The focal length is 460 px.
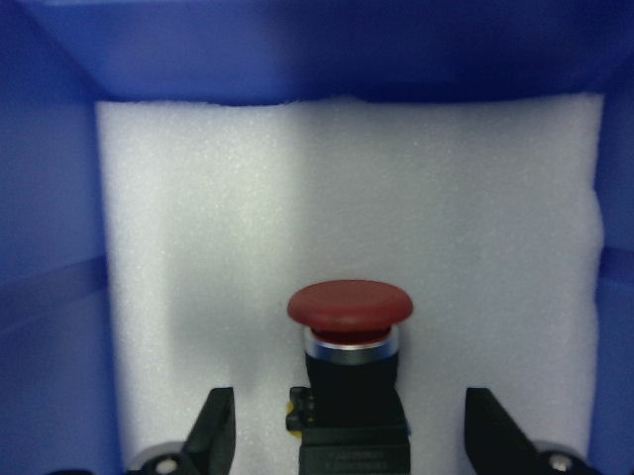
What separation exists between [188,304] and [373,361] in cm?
7.0

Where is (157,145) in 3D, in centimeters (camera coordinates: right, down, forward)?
(-5.5, -3.2, 15.7)

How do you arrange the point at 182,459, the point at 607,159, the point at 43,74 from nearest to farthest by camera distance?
the point at 182,459 → the point at 43,74 → the point at 607,159

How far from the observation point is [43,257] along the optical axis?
128 millimetres

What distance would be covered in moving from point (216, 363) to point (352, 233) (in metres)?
0.068

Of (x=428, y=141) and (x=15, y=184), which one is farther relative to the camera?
(x=428, y=141)

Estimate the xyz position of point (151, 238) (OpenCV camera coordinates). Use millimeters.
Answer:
(-59, 0, 160)

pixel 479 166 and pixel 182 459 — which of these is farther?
pixel 479 166

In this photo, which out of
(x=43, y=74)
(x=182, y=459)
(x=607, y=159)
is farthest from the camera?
(x=607, y=159)

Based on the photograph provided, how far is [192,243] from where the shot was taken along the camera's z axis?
16.0 centimetres

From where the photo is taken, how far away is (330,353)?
0.133 metres

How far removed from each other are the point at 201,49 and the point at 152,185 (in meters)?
0.049

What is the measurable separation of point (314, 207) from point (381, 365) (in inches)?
2.27

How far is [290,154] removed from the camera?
15.7cm

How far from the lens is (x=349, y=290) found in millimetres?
149

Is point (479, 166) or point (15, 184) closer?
point (15, 184)

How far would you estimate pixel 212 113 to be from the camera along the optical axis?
15.6cm

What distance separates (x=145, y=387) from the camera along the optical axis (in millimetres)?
166

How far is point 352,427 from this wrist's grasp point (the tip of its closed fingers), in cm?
2.5

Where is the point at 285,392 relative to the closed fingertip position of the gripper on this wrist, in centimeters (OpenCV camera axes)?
(-2.5, -0.2, 0.6)

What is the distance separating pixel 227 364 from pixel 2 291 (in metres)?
0.076

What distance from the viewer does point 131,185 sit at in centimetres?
15.8

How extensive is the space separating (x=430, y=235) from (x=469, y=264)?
1.7 centimetres

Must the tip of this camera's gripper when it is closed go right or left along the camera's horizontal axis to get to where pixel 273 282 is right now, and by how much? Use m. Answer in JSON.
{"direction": "left", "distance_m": 0.029}

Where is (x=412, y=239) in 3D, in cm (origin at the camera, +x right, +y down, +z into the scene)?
(3.2, 0.0, 16.0)

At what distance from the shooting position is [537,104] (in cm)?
15.5
